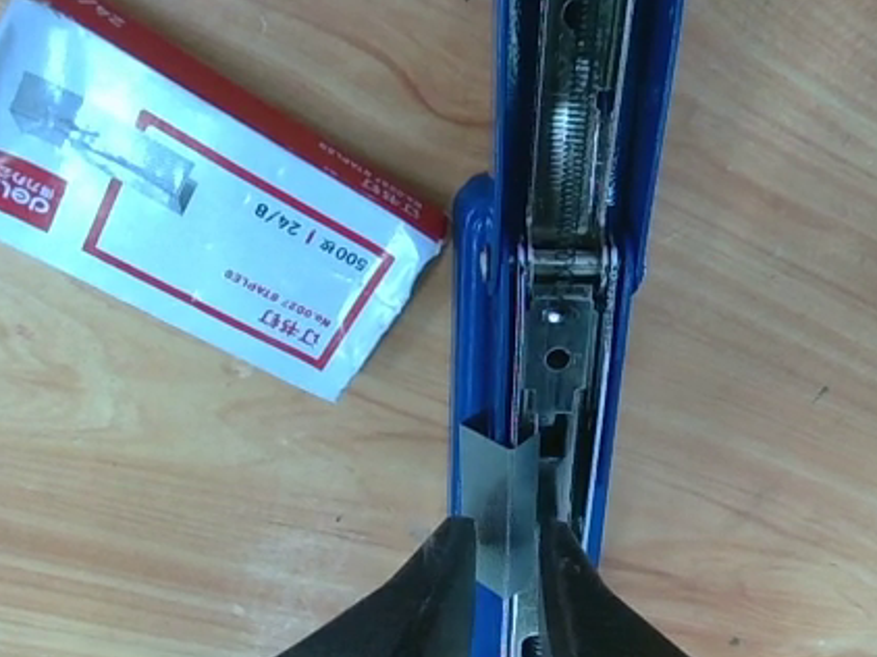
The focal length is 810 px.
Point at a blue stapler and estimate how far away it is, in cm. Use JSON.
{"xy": [553, 225], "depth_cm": 12.0}
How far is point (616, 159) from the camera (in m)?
0.117
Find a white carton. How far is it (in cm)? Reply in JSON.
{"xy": [115, 159], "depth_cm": 12.1}
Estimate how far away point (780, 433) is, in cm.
18.1
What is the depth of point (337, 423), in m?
0.168
